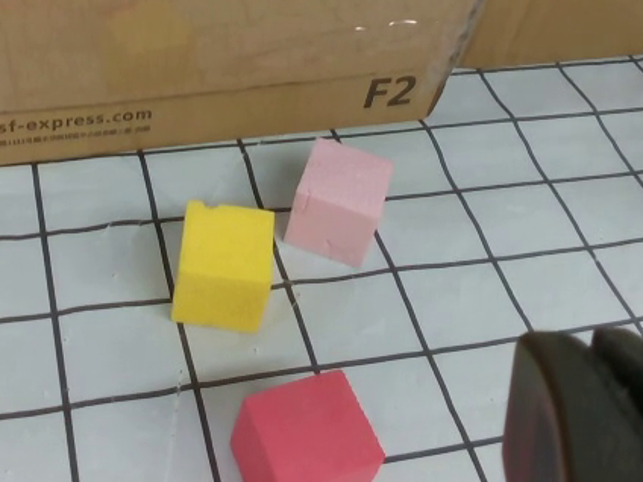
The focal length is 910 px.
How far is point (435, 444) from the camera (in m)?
0.36
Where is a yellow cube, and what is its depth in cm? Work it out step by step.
Location: (228, 241)
Edge pixels: (217, 326), (234, 206)
Span in the image = sqrt((234 - 217)^2 + (326 - 206)^2) = 121 px
Real span ≈ 5.0 cm
Depth = focal length * real span / span in the image = 910 * 5.0 / 121 = 37.6 cm
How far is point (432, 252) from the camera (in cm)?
42.7
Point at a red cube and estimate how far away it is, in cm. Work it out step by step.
Location: (310, 453)
Edge pixels: (241, 473), (370, 425)
Span in the image = sqrt((370 - 241)^2 + (473 - 425)^2) = 138 px
Real span ≈ 5.0 cm
Depth = focal length * real span / span in the image = 910 * 5.0 / 138 = 33.0 cm
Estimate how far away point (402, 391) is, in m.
0.37
